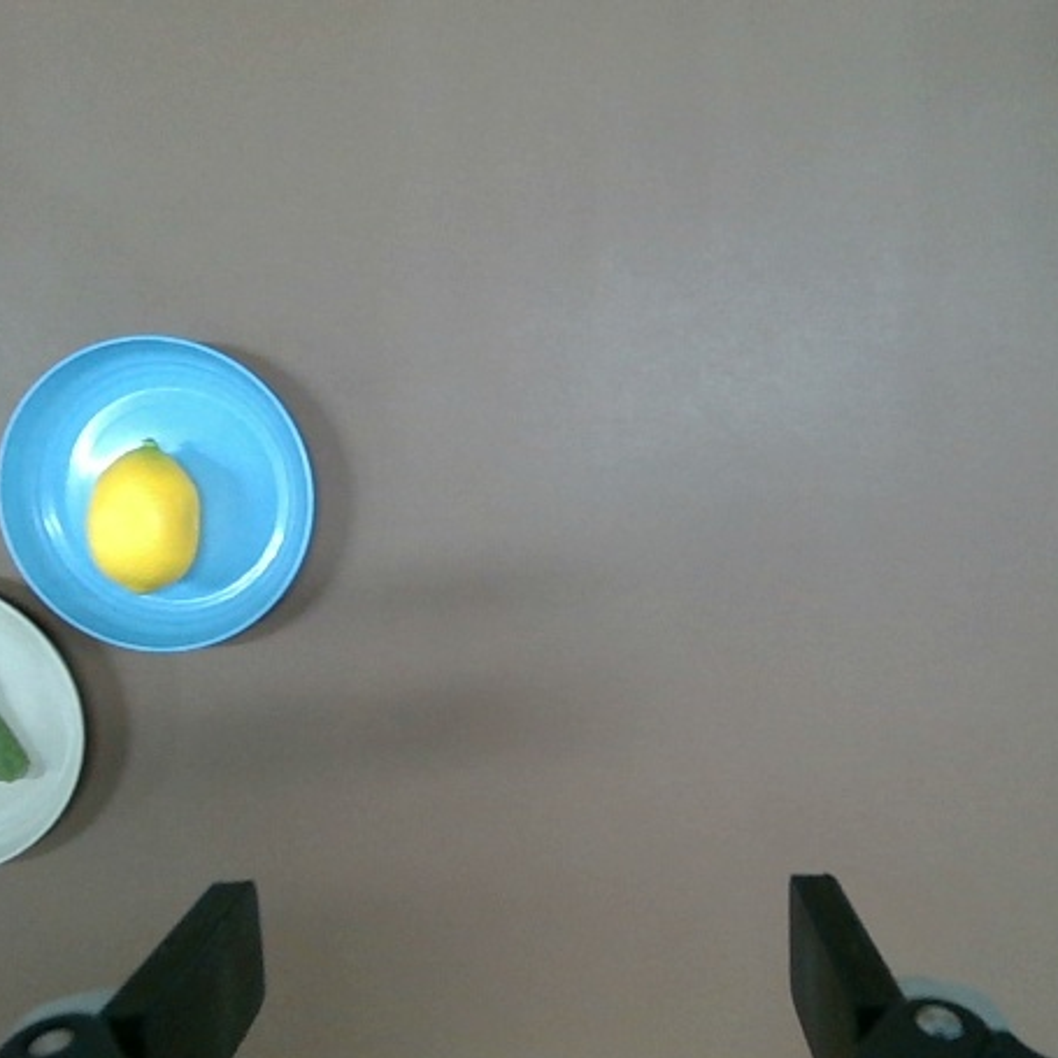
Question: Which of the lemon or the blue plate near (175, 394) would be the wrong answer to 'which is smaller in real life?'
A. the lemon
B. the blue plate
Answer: B.

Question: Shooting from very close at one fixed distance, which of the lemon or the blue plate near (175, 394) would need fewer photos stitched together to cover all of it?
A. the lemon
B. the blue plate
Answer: A.

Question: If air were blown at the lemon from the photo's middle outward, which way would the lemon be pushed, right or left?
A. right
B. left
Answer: B.

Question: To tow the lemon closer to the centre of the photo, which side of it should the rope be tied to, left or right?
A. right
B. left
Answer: A.

